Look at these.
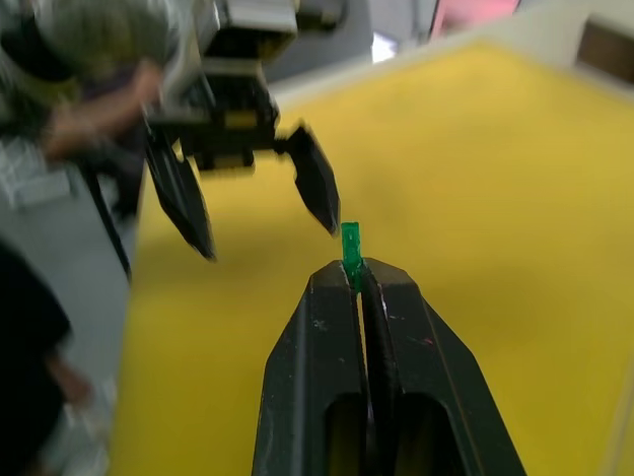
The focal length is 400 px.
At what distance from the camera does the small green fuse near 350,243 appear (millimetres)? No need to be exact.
100 mm.

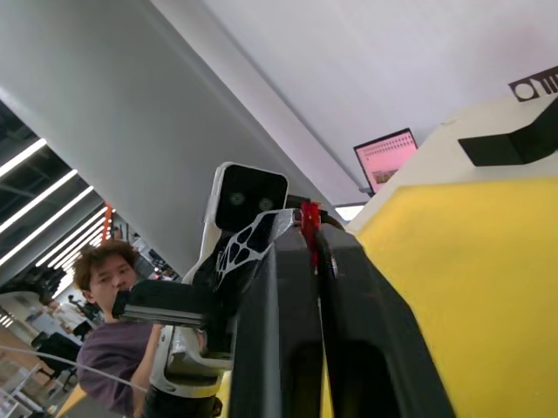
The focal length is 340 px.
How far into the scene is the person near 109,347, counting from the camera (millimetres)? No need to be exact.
921 mm.

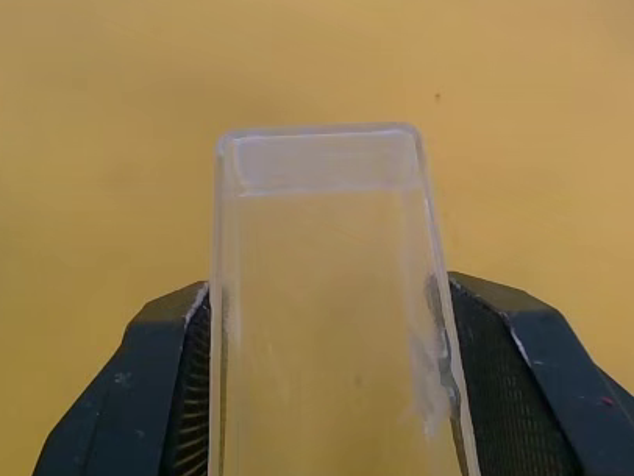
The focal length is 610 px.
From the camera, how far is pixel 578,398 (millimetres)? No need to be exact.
65 mm.

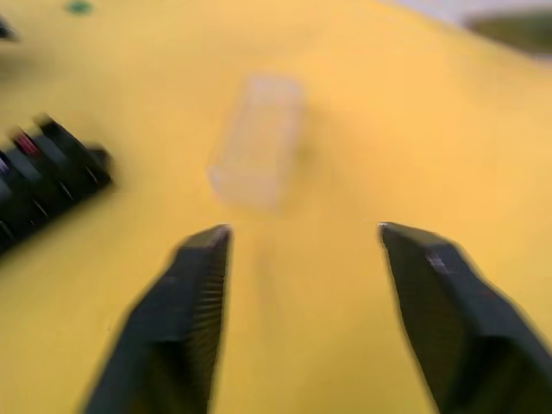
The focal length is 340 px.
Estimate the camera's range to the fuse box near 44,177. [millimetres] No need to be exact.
156 mm.

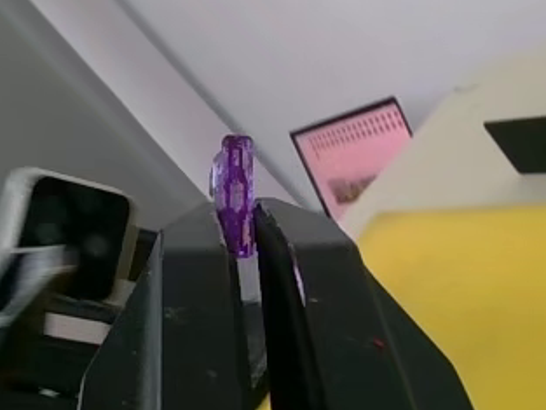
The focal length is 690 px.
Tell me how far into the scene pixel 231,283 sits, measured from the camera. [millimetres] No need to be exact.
72 mm.

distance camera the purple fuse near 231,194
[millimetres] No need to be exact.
96 mm.

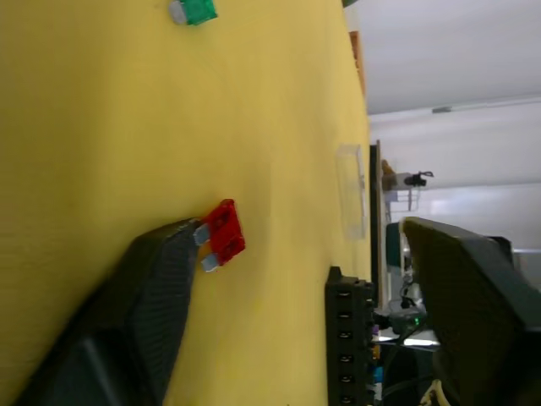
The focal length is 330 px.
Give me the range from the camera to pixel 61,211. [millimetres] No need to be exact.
62 mm.

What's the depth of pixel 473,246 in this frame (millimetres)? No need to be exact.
70 mm.

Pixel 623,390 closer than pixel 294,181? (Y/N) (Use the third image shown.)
Y.

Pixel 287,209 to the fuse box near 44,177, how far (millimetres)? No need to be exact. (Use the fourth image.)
115 mm.

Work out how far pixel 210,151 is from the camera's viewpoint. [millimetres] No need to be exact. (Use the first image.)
235 mm.

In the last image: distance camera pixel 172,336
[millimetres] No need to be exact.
73 mm.

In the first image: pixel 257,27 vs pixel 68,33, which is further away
Pixel 68,33.

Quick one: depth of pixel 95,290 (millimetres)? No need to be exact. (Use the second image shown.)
947 mm.

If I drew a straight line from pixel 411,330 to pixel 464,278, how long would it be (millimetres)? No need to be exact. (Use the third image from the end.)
22 mm.

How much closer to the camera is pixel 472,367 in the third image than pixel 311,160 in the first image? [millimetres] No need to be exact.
155 mm.

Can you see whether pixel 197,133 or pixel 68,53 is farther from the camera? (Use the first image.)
Pixel 68,53.

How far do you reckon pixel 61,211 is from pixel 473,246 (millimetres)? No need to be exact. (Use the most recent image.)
83 mm.

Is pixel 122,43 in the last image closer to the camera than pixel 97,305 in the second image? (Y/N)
Y.

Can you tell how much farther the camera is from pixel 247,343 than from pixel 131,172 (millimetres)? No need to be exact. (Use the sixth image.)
47 mm.

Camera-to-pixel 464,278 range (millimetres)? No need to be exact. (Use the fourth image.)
66 mm.

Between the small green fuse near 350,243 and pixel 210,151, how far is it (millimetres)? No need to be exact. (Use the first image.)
162 mm.

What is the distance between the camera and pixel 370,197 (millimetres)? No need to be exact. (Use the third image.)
116 mm.

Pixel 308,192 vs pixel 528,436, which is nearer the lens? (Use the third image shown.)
Pixel 528,436.

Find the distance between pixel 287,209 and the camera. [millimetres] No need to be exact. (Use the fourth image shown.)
151 mm.

